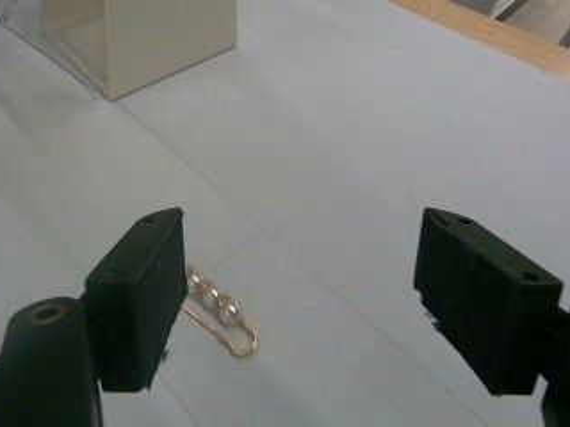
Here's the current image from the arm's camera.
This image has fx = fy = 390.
(1) How far back from the lens is the point at 442,289? Round it.
Solution: Roughly 9 centimeters
(2) What depth does the camera see the pin at 218,312 at? Round it.
Solution: Roughly 20 centimeters
(3) Looking at this photo, what's the depth of the point at 13,267? Round it.
Solution: Roughly 20 centimeters
(4) how far away is the point at 72,239 from the camera in this shot
Round it.
Solution: Roughly 22 centimeters
(5) How do the point at 456,157 and the point at 100,196 compare, which is closer to the camera?
Solution: The point at 100,196
(6) How far does the point at 335,88 lie from the point of view of this shot? Round it.
Solution: Roughly 32 centimeters
(7) I'm wondering how far the pin at 218,312 is from the point at 100,196. Round it.
Solution: Roughly 11 centimeters
